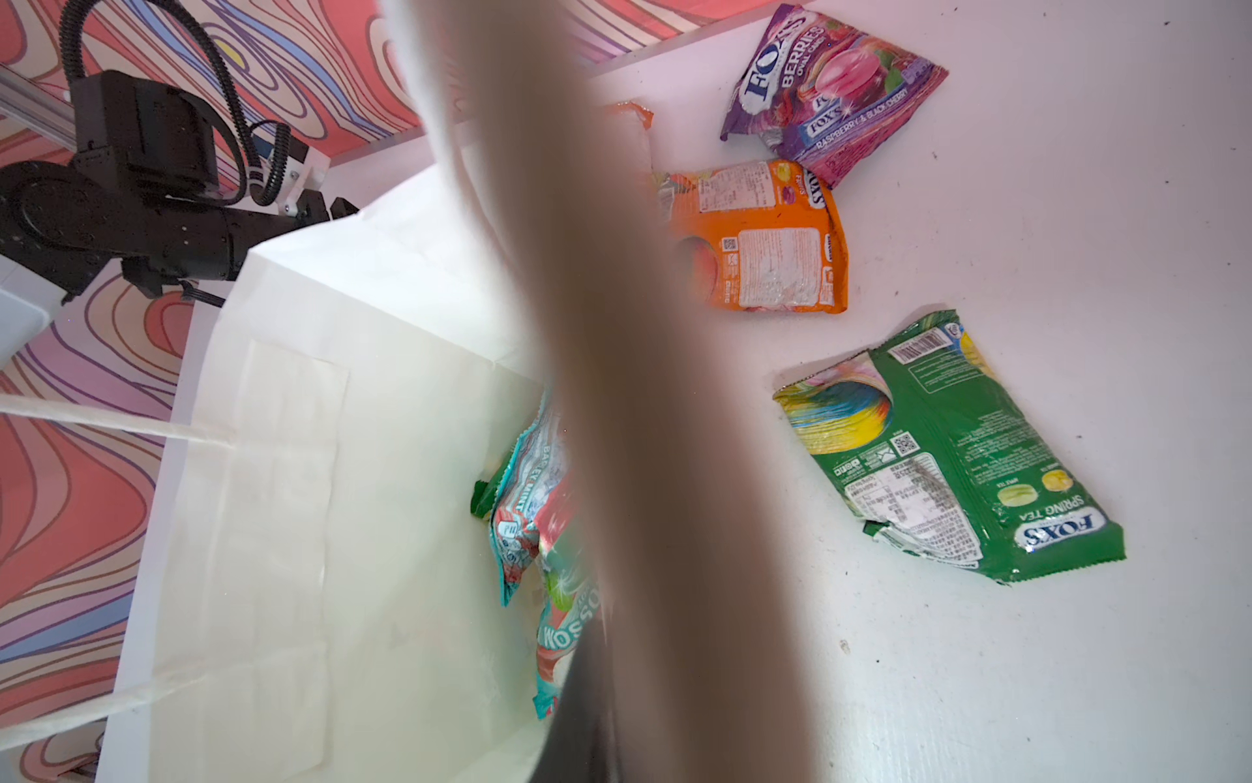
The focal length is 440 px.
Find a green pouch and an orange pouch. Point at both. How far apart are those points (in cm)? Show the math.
Green pouch: at (910, 425), depth ≈ 28.1 cm
Orange pouch: at (754, 218), depth ≈ 34.6 cm
Offset in the image plane ≈ 16.7 cm
Depth offset = 34.6 - 28.1 = 6.5 cm
Total distance = √(offset in the image plane² + depth offset²) = √(16.7² + 6.5²) = 17.9 cm
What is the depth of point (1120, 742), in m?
0.245
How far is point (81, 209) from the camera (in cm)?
27.4
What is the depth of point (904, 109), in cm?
33.9
